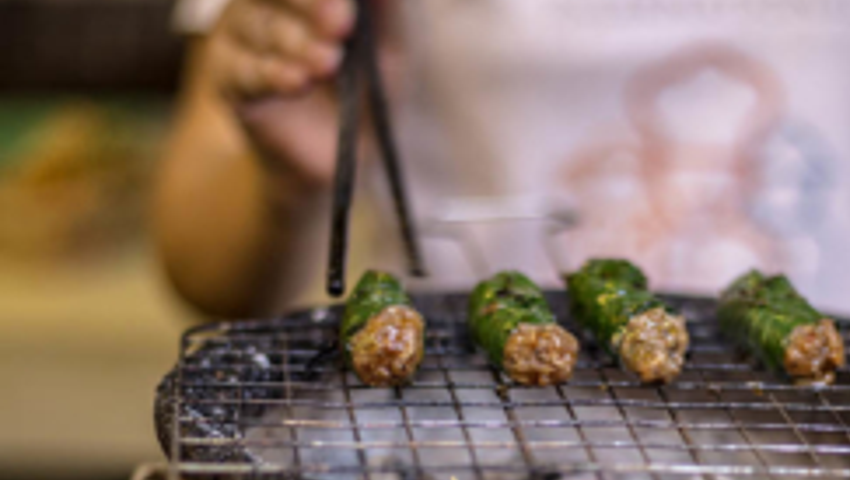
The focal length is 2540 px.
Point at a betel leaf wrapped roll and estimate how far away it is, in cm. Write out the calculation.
Position in the image: (627, 317)
Edges: (582, 268), (676, 373)
Size in pixels = √((676 - 582)² + (373 - 268)²) = 141 px
Physical size ≈ 4.9 cm
Depth = focal length · physical size / size in pixels = 2540 · 4.9 / 141 = 88.3 cm
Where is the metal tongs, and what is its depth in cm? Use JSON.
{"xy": [351, 113], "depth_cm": 96.7}
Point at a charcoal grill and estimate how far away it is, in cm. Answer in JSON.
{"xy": [599, 450], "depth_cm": 84.1}
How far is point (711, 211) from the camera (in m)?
1.266
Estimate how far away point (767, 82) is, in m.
1.271
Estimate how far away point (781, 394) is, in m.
0.870
